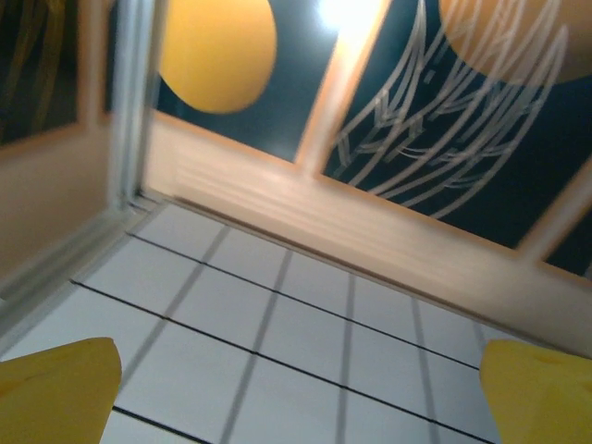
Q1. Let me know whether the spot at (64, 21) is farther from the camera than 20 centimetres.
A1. yes

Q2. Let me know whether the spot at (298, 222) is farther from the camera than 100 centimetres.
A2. no

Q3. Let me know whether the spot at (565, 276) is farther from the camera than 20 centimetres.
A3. yes

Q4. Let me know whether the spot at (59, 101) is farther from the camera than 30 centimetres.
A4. yes

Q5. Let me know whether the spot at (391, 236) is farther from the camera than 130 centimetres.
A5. no

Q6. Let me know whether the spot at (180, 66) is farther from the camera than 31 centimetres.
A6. yes

